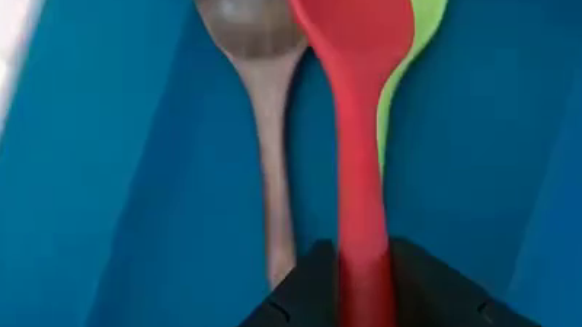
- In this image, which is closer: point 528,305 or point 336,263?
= point 336,263
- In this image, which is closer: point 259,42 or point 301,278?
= point 301,278
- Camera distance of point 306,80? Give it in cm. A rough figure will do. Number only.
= 20
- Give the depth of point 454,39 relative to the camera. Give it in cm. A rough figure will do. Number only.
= 18
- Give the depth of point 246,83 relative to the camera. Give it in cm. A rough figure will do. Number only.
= 19
